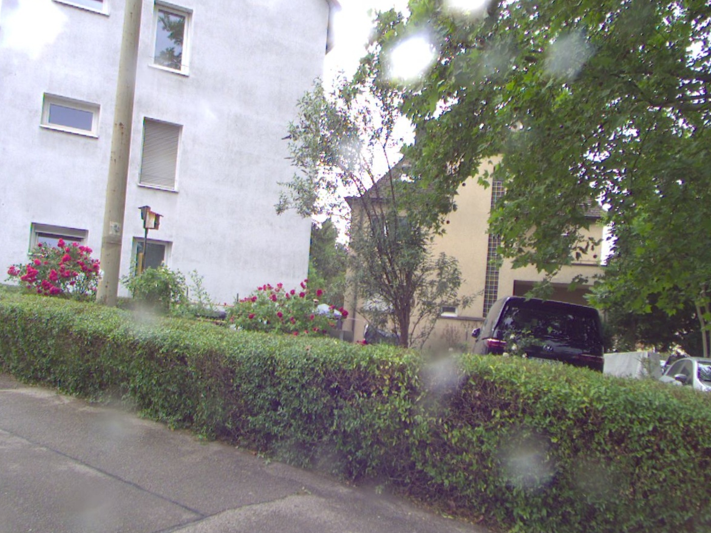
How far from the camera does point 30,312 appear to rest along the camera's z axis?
23.9 feet

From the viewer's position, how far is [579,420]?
144 inches

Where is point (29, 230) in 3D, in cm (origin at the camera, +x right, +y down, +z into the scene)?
(-707, -73, 1277)

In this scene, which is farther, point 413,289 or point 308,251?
point 308,251

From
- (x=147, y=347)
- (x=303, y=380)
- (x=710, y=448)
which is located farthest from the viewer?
(x=147, y=347)

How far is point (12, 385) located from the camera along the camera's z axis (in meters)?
7.22

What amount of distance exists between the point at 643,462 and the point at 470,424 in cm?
105

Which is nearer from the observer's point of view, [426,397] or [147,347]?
[426,397]

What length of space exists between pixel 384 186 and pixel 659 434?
16.4 ft

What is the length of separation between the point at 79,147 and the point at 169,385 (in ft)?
30.8

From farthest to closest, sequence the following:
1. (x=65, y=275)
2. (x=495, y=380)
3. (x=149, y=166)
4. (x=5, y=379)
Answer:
(x=149, y=166) → (x=65, y=275) → (x=5, y=379) → (x=495, y=380)

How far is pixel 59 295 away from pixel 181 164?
18.8 feet

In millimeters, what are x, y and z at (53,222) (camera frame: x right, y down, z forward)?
(-6656, -930, 13001)

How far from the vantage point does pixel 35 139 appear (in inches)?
511

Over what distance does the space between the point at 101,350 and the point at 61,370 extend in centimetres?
110

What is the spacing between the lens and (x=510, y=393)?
3966 mm

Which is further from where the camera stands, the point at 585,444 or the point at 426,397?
the point at 426,397

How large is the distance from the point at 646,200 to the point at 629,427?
3660mm

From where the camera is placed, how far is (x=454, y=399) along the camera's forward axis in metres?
4.18

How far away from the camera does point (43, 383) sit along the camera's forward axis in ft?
24.2

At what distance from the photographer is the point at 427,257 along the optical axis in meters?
7.41

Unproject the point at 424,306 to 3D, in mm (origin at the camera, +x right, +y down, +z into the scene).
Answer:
(824, 472, 7220)

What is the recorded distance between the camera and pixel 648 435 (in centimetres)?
343
